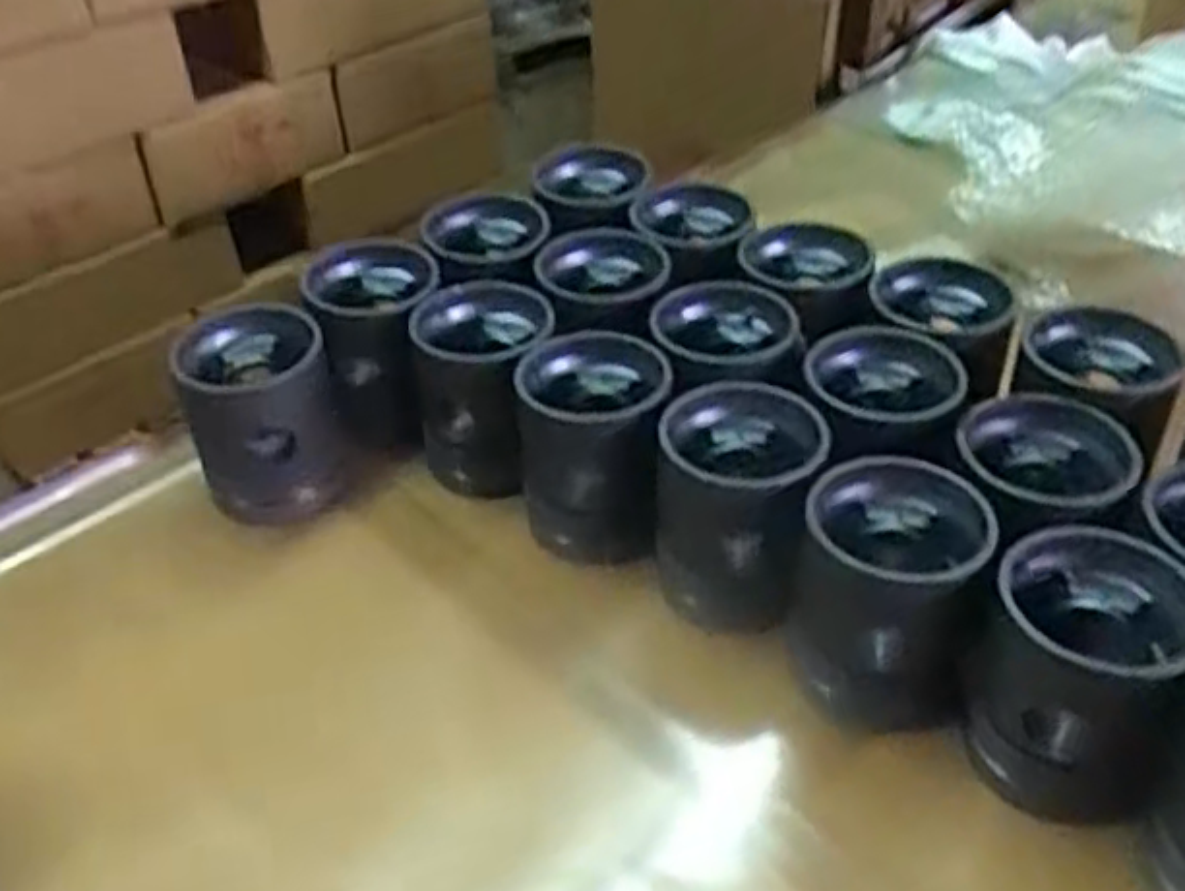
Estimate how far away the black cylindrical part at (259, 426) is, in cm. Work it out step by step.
Opposite edges: (235, 306), (284, 524)
Real size: about 14.5 cm
Apparent size = sqrt((284 - 235)^2 + (524 - 306)^2) = 223 px
Focal length: about 1140 px
Depth = focal length * real size / apparent size = 1140 * 14.5 / 223 = 74.1 cm
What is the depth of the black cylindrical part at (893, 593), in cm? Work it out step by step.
Opposite edges: (893, 456), (893, 731)
Real size: about 14.2 cm
Apparent size = 731 - 456 = 275 px
Depth = focal length * real size / apparent size = 1140 * 14.2 / 275 = 58.9 cm
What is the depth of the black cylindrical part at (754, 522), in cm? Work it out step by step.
Opposite edges: (743, 381), (743, 631)
Real size: about 14.3 cm
Apparent size = 631 - 381 = 250 px
Depth = focal length * real size / apparent size = 1140 * 14.3 / 250 = 65.2 cm
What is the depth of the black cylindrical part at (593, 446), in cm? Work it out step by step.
Opposite edges: (593, 330), (593, 564)
Real size: about 14.3 cm
Apparent size = 564 - 330 = 234 px
Depth = focal length * real size / apparent size = 1140 * 14.3 / 234 = 69.7 cm
